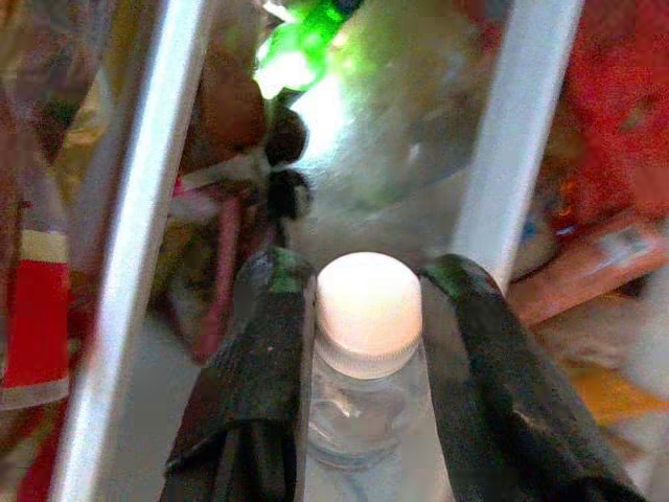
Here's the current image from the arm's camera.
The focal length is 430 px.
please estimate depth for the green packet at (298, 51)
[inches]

16.3

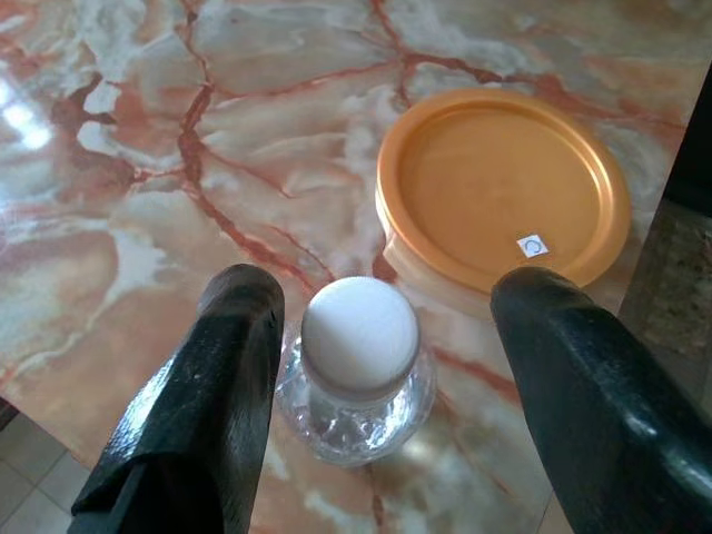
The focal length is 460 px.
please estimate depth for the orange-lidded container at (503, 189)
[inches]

9.0

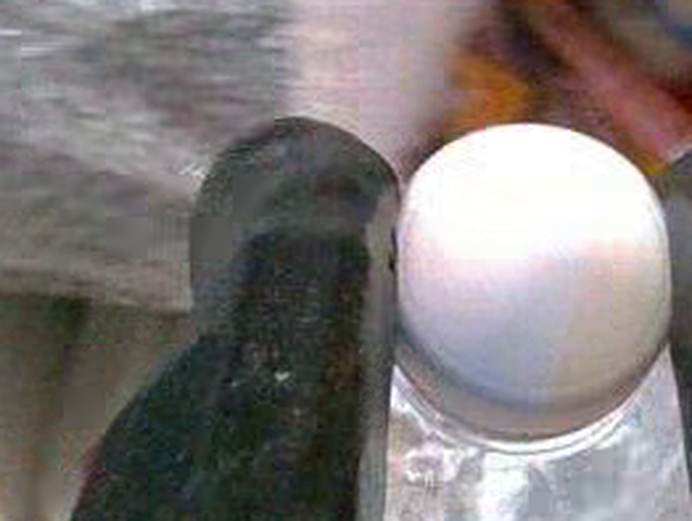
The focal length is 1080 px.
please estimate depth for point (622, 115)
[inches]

22.0

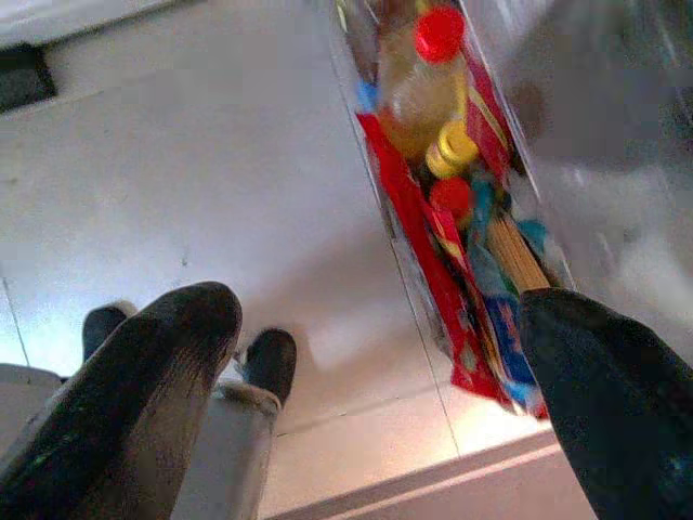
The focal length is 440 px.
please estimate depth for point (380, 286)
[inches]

25.8

